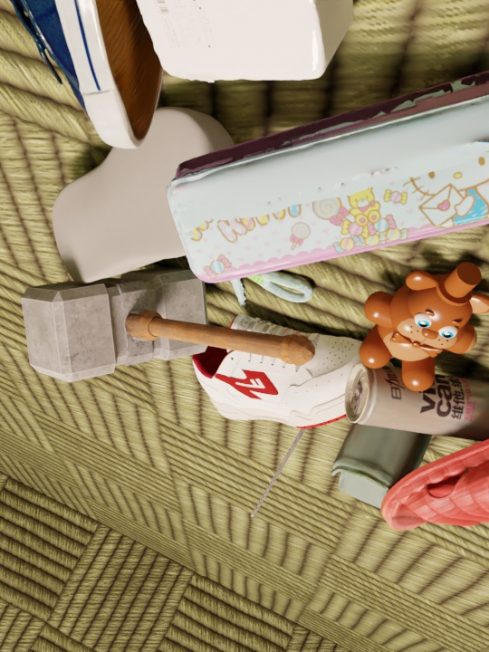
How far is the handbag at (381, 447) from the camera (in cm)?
80.3
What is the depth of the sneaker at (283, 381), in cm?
83.3
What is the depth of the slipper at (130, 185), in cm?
68.4
